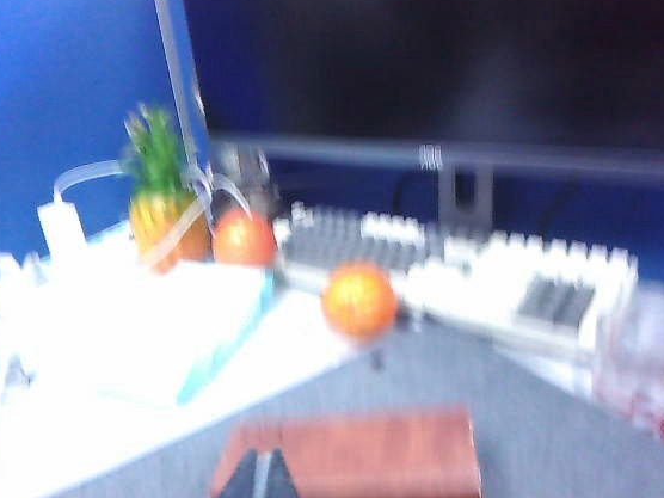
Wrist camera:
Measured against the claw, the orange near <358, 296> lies right.
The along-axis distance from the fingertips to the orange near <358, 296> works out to 360mm.
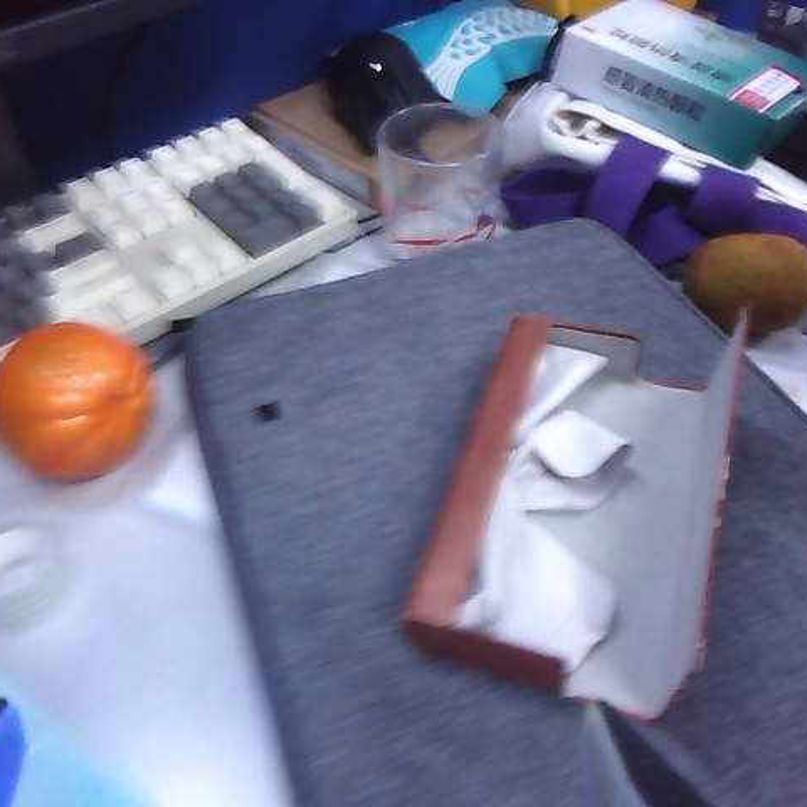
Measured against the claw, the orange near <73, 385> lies left.
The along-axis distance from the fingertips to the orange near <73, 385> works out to 250mm.
